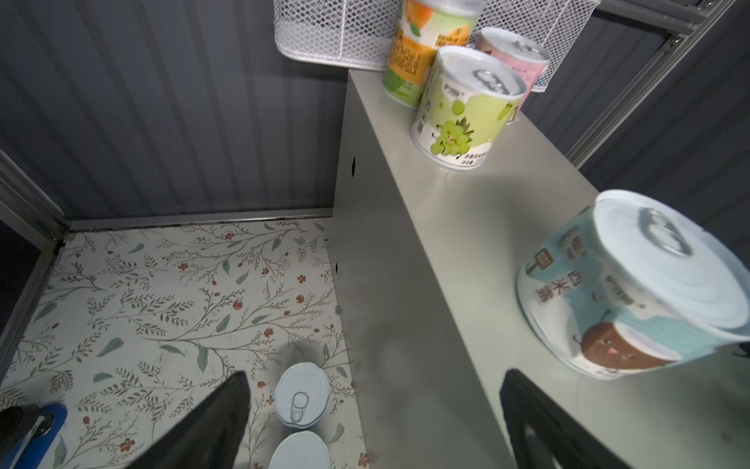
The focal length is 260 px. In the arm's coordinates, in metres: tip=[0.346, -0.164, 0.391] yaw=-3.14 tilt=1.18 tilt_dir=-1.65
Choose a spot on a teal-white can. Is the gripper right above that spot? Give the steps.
Teal-white can: at (634, 289)
Spot straight below the gripper: (324, 450)
Gap right in the picture ≈ 0.104 m
Gap up in the picture ≈ 0.031 m
Picture right, in the arm's axes = (cos(yaw), sin(yaw)) = (cos(-3.14), sin(-3.14)) = (-1.000, -0.002)
Picture up, in the arm's axes = (-sin(yaw), cos(yaw)) = (0.002, -1.000)
Move = gap right * picture right + gap up * picture up = 0.104 * (-1.000, -0.002) + 0.031 * (0.002, -1.000) = (-0.104, -0.031) m
Target = tip + move = (0.346, -0.164) + (-0.104, -0.031) = (0.242, -0.195) m
Distance to move = sqrt((-0.104)^2 + (-0.031)^2) = 0.109 m
Lined up (within 0.02 m)? 0.109 >= 0.02, so no
